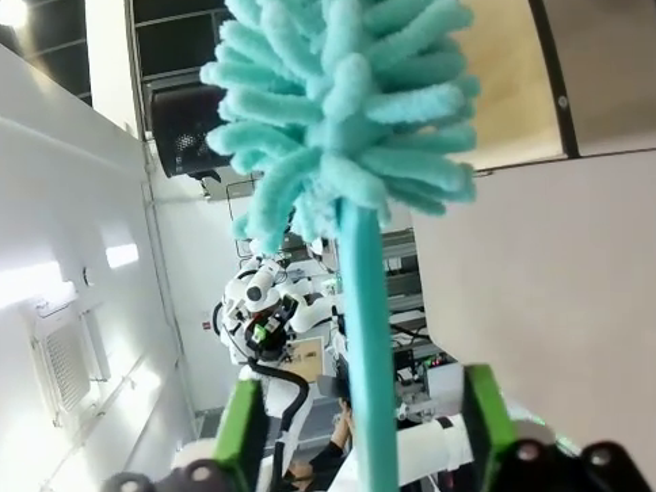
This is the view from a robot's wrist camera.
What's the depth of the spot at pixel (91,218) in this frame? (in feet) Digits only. 12.0
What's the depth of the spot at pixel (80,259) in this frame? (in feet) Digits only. 10.9
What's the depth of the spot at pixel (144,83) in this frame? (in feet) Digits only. 17.2
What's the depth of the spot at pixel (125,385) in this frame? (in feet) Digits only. 12.2
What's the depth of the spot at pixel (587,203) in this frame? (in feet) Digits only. 1.6
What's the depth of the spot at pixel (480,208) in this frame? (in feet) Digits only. 2.5
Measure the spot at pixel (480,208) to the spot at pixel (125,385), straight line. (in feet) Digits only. 12.2
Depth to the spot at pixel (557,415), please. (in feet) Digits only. 2.0
